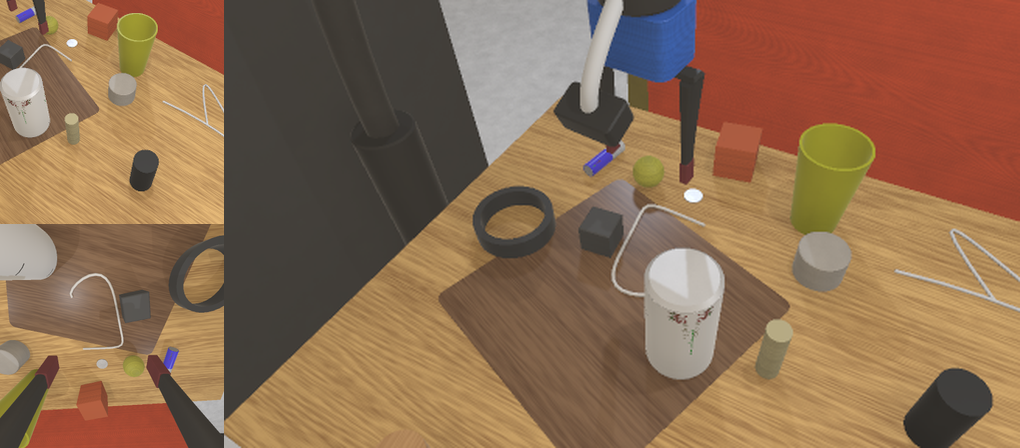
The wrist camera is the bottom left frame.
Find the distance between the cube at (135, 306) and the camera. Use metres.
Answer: Depth: 0.177 metres.
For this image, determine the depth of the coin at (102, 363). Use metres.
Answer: The camera is 0.258 metres from the coin at (102, 363).
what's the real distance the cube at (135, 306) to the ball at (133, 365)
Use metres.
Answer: I get 0.104 metres.
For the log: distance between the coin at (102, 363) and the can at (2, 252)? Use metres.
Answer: The distance is about 0.217 metres.
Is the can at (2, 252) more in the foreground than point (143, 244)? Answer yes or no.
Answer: yes
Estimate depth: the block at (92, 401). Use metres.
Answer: Depth: 0.237 metres.
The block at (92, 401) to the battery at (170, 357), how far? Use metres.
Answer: It's about 0.166 metres.
